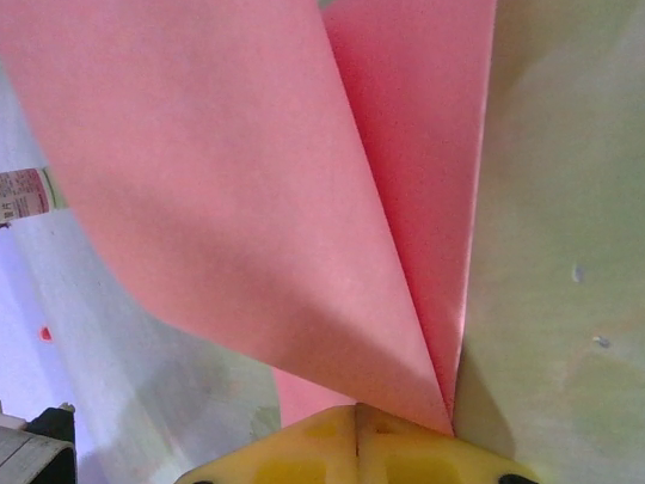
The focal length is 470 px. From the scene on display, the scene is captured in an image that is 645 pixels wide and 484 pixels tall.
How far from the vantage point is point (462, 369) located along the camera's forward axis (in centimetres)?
6.9

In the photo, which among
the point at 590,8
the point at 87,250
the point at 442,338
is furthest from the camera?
the point at 87,250

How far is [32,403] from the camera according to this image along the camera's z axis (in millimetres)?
667

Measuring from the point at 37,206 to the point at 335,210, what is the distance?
0.915 ft

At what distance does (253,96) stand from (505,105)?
0.037m

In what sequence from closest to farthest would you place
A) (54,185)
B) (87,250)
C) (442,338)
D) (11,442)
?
(442,338), (11,442), (87,250), (54,185)

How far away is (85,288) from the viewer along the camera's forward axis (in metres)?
0.305

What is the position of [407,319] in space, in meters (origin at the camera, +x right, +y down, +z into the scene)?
(0.013, 0.012, 0.072)

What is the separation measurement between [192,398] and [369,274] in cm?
14.3

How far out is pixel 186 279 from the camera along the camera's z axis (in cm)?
9.4

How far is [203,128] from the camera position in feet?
0.257

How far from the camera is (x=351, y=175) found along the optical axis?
7.0cm

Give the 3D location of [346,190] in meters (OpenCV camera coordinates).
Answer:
(0.004, -0.008, 0.070)

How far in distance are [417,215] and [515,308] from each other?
0.061ft

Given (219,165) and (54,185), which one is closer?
(219,165)

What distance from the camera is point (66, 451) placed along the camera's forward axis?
0.137m

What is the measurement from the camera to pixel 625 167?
44mm

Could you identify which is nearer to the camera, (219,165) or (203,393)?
(219,165)

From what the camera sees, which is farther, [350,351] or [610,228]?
[350,351]

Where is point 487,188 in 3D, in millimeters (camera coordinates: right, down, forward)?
(21, -7, 57)

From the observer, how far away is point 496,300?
0.061 meters

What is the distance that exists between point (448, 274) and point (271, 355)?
0.041 meters

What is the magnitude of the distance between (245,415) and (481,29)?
13.1cm
